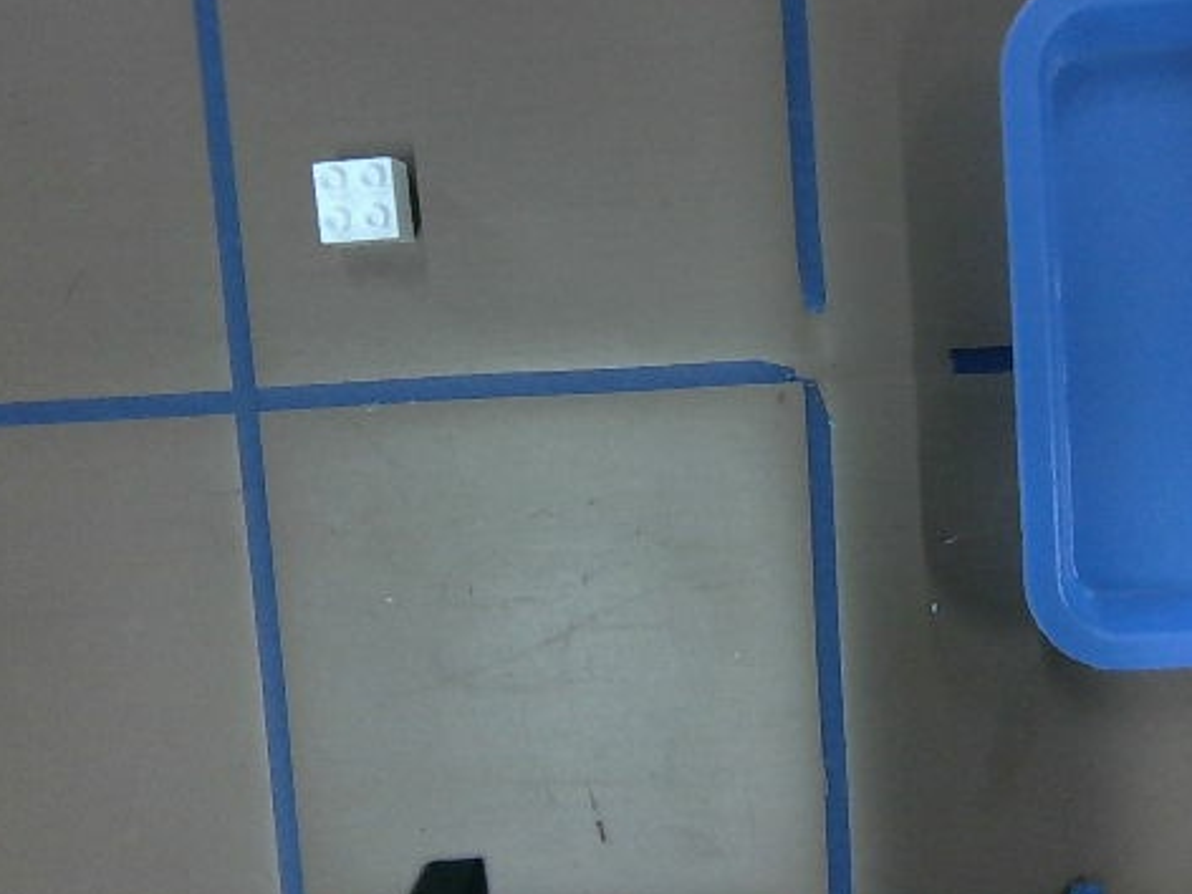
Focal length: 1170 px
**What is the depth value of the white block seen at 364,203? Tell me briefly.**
The camera sees the white block seen at 364,203 at a depth of 46.5 centimetres.

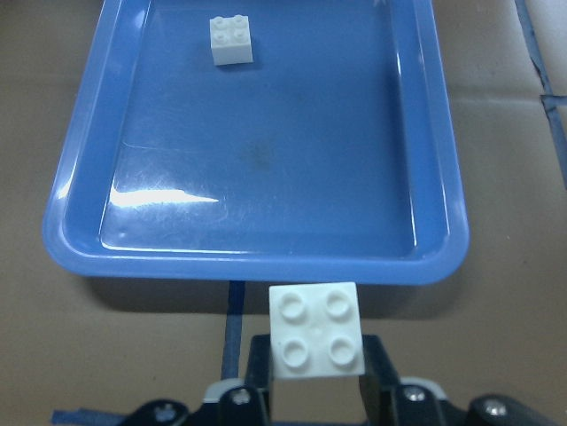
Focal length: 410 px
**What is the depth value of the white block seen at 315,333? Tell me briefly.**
The camera sees the white block seen at 315,333 at a depth of 14.6 centimetres.

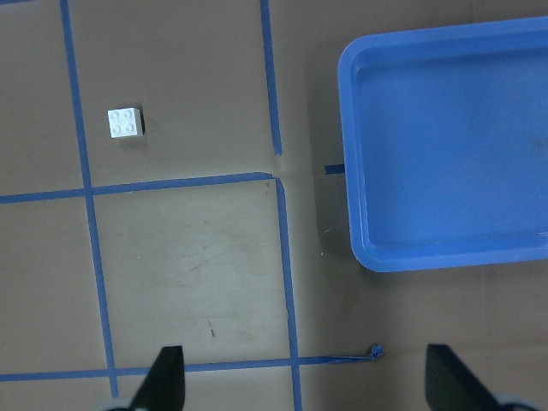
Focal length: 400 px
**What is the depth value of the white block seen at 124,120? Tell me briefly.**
The camera sees the white block seen at 124,120 at a depth of 46.9 centimetres.

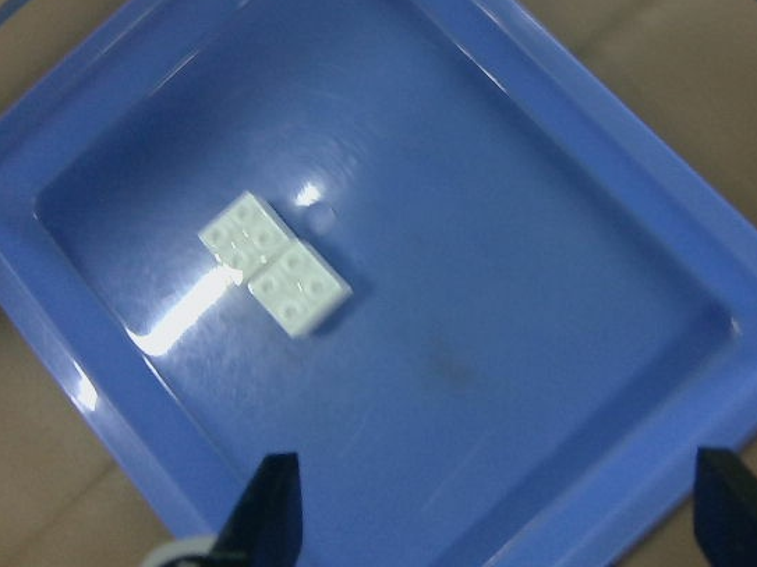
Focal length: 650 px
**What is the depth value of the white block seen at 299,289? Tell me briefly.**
The camera sees the white block seen at 299,289 at a depth of 29.1 centimetres.

